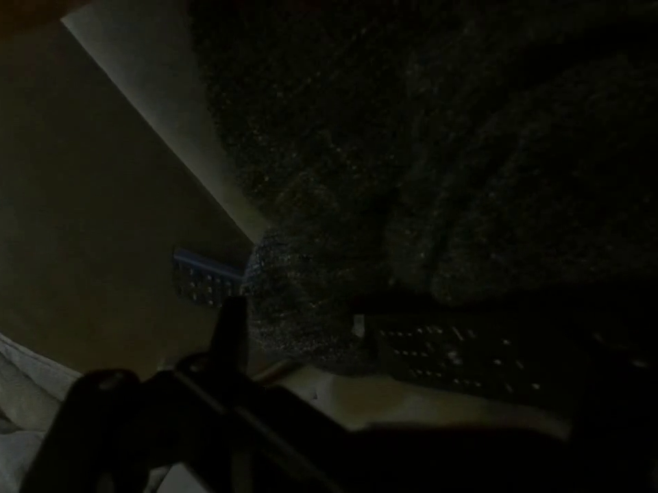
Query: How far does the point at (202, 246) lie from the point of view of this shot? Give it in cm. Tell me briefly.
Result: About 41.3 cm from the camera.
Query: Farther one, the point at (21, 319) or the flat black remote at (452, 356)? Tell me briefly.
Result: The point at (21, 319) is deeper.
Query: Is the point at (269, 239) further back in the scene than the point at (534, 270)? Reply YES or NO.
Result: YES.
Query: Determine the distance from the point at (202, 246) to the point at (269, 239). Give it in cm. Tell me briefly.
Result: Somewhere around 13.6 cm.
